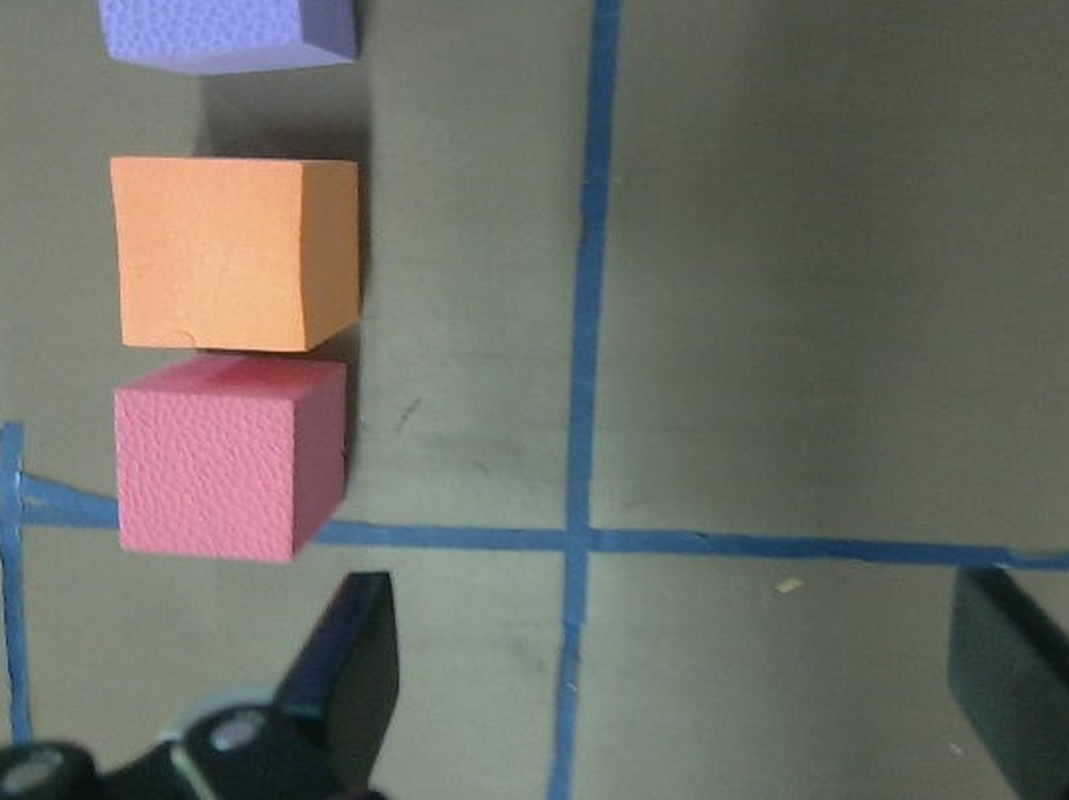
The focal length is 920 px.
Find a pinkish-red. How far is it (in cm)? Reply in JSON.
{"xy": [226, 455], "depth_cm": 30.9}
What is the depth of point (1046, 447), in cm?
36.5
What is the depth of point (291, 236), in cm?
28.9
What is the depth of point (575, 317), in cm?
35.6
